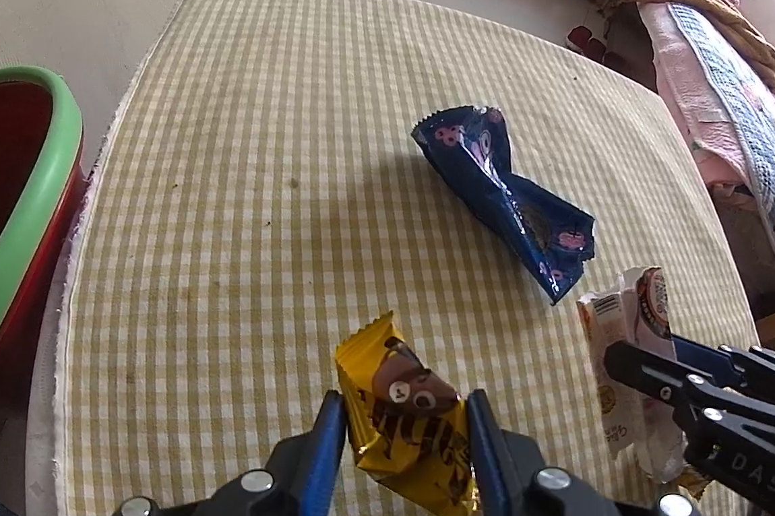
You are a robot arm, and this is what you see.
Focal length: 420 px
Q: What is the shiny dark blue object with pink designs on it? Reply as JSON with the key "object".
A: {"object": "wrapper"}
Q: Hey, how wide's the yellow snack wrapper at (411,448)? Answer in cm. A rough figure will do. Write numbers in words.
A: Four centimetres.
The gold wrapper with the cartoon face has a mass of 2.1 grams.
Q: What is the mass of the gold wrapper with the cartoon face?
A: The gold wrapper has a mass of 2.1 grams.
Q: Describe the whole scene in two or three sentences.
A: A black gripper holds a gold wrapper with a brown cartoon face over a beige and white checked cloth. A crumpled dark blue wrapper lies further back, and another black gripper at the right is by a mostly white wrapper. Part of a red container with a green rim shows at the left edge.
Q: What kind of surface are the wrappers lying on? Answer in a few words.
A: A checked cloth
